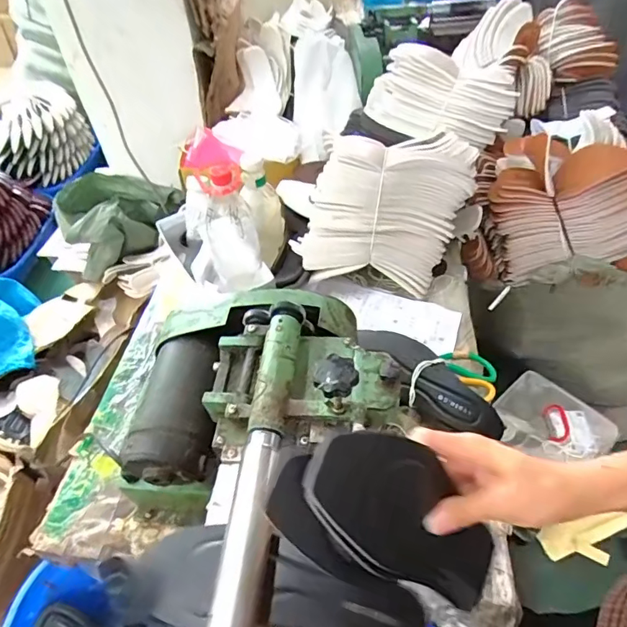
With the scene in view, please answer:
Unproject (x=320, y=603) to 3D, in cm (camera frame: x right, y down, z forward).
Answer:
(0.6, 22.9, 37.5)

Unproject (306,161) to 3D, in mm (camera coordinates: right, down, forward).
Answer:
(-16, -351, 1092)

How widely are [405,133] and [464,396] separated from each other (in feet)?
1.76

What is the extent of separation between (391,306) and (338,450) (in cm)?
60.0

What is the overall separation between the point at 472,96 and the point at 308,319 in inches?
23.11

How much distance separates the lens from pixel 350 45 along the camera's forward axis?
122.9 cm

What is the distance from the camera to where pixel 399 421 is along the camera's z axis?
0.68m

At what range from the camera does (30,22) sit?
88.77 inches

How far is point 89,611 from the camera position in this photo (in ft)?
2.30

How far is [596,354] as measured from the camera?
3.775 feet

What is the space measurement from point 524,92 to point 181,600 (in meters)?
1.04

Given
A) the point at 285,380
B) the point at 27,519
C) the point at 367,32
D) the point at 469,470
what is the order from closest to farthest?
the point at 469,470 → the point at 285,380 → the point at 27,519 → the point at 367,32

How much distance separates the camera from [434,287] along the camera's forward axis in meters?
0.91

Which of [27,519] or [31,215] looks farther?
[31,215]

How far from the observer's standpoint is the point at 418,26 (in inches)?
46.70

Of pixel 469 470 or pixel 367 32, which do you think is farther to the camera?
pixel 367 32

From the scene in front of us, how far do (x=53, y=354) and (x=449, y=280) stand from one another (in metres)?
1.09

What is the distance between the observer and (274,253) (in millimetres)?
945

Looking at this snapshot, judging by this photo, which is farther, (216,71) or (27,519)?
(216,71)

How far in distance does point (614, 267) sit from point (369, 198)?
0.49 meters

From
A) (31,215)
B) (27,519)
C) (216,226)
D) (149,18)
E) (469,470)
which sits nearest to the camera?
(469,470)

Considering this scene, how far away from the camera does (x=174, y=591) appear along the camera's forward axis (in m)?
0.39

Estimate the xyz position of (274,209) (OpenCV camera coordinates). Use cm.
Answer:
(-7.2, -19.3, 88.0)
